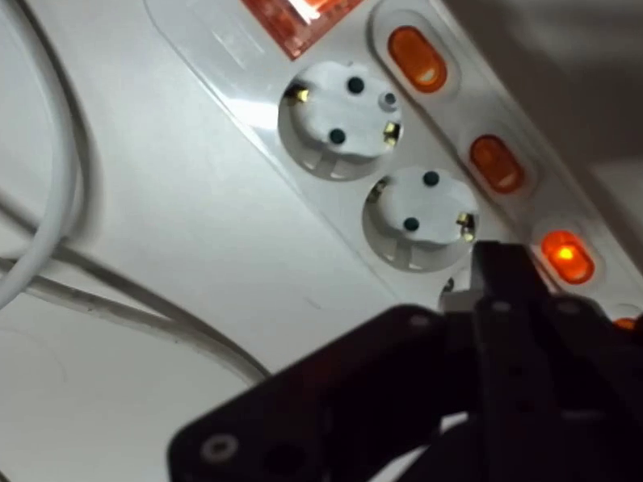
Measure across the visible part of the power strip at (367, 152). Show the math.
True size ≈ 7.5 cm
Edge pixels: (304, 204), (482, 58)
Size in the image = √((482 - 304)² + (204 - 58)²) = 230 px
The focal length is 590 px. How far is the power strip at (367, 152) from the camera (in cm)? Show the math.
Distance = focal length × true size / size in the image = 590 × 7.5 / 230 = 19.2 cm
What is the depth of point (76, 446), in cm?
29.7
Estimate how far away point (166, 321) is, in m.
0.263
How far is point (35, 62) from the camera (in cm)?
21.8
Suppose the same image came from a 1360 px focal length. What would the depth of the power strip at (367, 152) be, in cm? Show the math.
Distance = focal length × true size / size in the image = 1360 × 7.5 / 230 = 44.3 cm
